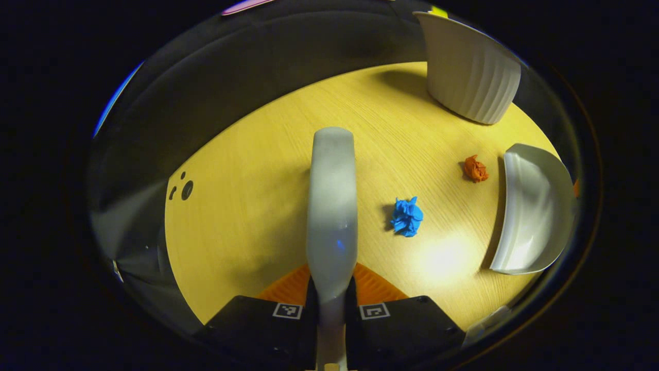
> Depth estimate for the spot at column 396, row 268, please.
14.8 cm
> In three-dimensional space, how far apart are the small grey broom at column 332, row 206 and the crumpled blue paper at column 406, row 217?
8.5 cm
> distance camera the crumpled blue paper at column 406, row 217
15.1 cm
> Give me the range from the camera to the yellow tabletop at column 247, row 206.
21.9 cm
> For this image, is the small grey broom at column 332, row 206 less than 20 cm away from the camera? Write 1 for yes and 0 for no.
1
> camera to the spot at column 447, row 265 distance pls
13.3 cm
